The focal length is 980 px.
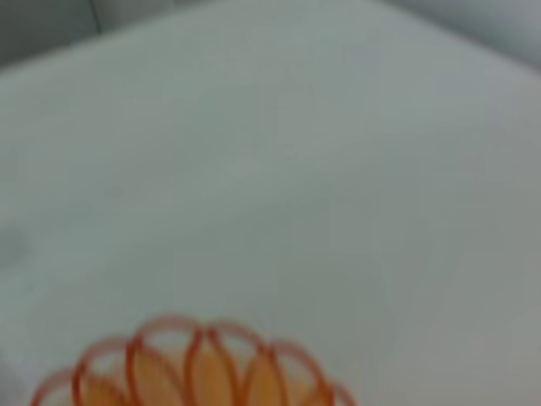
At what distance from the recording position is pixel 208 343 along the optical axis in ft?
1.350

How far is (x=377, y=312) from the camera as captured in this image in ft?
1.646

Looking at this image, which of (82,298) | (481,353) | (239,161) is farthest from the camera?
(239,161)

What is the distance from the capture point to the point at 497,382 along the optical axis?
452 mm

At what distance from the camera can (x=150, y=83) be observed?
76.2 cm

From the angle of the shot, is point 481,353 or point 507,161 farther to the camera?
point 507,161

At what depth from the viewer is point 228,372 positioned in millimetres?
405

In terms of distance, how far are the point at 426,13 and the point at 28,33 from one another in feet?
3.962

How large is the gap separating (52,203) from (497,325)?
296mm

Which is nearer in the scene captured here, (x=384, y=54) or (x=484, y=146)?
(x=484, y=146)

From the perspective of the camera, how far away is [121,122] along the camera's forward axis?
0.713 m

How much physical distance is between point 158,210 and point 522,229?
0.213 meters

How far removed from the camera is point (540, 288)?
1.650 feet

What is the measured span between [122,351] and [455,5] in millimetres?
480

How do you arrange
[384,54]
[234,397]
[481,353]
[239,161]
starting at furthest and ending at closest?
[384,54] → [239,161] → [481,353] → [234,397]

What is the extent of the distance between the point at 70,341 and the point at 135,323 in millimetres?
35

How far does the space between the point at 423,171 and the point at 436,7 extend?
0.257 meters

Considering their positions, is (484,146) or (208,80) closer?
(484,146)

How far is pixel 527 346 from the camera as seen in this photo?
46.9 centimetres

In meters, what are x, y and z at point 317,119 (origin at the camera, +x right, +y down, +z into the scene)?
(0.032, -0.057, 0.678)

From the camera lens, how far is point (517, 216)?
1.822ft

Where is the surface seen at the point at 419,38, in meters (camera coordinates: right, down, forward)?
(0.112, -0.124, 0.761)

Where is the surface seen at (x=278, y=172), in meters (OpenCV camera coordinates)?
(0.005, -0.019, 0.625)
